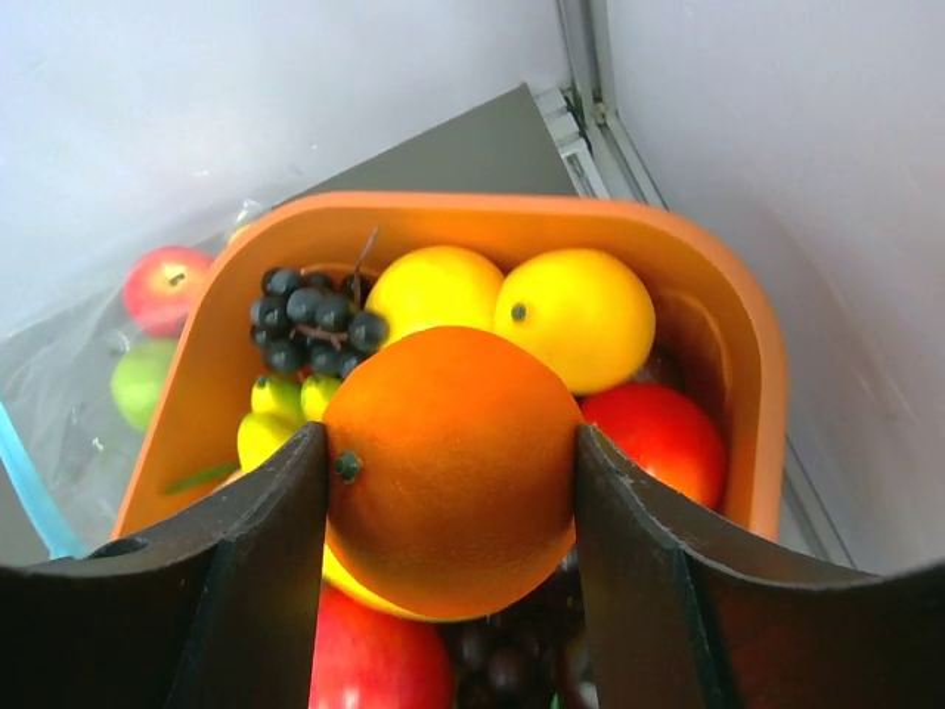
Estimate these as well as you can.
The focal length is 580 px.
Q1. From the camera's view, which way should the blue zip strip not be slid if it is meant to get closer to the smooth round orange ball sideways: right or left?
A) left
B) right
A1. A

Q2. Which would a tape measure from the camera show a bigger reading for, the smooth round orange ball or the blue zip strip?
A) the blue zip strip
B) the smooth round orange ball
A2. A

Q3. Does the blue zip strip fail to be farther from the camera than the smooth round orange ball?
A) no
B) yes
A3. A

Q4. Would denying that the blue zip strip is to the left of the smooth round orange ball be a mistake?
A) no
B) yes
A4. B

